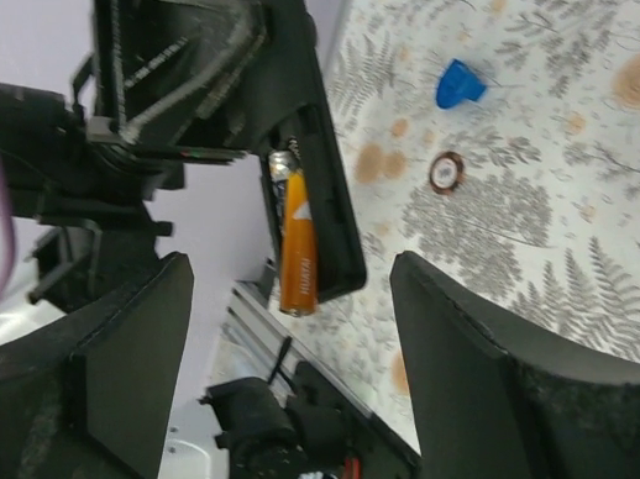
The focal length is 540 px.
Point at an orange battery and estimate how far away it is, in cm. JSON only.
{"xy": [298, 232], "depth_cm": 15.3}
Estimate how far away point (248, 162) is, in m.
0.764
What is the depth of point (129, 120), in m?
0.218
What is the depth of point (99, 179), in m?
0.315
